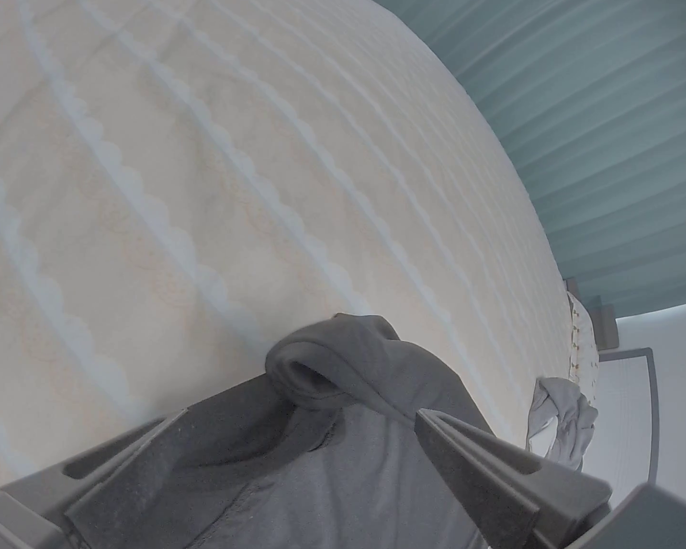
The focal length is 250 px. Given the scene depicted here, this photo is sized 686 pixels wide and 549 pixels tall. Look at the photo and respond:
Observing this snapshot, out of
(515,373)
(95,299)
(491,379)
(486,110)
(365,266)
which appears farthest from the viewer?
(486,110)

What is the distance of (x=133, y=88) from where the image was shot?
0.12 meters

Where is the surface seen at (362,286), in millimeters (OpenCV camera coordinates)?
(15, 9, 200)

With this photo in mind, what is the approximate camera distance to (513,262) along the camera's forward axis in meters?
0.48

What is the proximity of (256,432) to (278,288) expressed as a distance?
0.09 meters

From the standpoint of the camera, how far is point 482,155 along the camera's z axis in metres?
0.57

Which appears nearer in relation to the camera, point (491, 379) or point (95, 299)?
point (95, 299)

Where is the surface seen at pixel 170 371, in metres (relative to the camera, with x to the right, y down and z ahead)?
(-0.090, 0.051, 0.105)

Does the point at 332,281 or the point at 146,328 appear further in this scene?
the point at 332,281

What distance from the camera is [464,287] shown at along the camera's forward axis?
0.30 m

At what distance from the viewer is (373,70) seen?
35.2 centimetres

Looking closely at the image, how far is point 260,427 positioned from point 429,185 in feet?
1.08

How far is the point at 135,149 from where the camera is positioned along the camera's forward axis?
118 millimetres

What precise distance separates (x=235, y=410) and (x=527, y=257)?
2.391 ft

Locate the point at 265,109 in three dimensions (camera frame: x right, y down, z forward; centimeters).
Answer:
(-6.3, -14.7, 19.1)

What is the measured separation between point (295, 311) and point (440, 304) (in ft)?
0.56

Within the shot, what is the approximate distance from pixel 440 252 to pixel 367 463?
230 mm

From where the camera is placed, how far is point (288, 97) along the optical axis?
0.695ft

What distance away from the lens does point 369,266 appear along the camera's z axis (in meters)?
0.21

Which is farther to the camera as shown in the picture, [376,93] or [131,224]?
[376,93]

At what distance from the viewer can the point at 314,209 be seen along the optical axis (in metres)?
0.19

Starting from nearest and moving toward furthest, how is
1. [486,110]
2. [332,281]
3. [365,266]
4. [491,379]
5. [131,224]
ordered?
[131,224] → [332,281] → [365,266] → [491,379] → [486,110]

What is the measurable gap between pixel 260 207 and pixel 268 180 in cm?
2.5
